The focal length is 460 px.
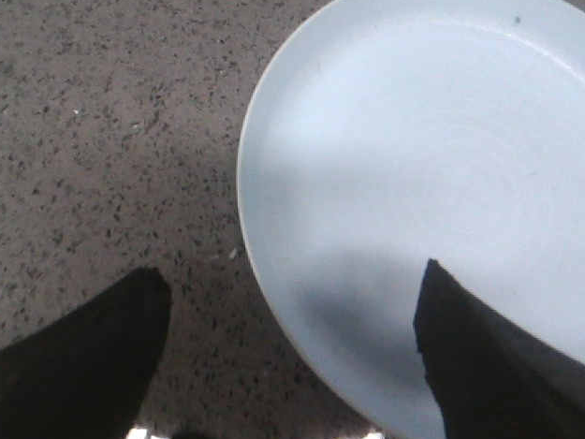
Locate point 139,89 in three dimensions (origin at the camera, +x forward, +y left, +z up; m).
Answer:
(0.191, 0.064, 0.055)

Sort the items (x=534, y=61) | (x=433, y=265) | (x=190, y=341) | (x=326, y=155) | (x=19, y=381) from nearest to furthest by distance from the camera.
(x=19, y=381) → (x=433, y=265) → (x=190, y=341) → (x=326, y=155) → (x=534, y=61)

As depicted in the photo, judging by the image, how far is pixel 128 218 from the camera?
0.583 ft

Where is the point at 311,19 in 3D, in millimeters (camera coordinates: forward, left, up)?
(187, -8, 83)

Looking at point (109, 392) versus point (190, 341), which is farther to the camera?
point (190, 341)

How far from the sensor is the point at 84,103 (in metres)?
0.188

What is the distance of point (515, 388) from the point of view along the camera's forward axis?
0.075m

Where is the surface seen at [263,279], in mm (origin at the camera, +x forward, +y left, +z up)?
(157, 10, -20)

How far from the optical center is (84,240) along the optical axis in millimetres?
174

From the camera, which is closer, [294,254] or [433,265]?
[433,265]

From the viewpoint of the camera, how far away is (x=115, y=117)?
187mm

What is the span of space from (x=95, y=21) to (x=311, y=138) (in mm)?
107

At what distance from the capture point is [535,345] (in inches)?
3.15

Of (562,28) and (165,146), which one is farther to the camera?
(562,28)

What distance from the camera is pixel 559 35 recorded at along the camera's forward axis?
0.704 ft

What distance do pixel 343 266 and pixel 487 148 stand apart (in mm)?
82

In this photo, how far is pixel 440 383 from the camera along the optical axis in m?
0.098

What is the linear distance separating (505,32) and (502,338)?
0.597 ft

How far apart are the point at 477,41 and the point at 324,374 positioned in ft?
0.536

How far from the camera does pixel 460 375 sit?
91 mm

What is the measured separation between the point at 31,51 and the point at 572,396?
0.217m

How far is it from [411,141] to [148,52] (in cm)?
11.9

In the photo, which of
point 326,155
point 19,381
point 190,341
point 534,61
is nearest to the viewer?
point 19,381
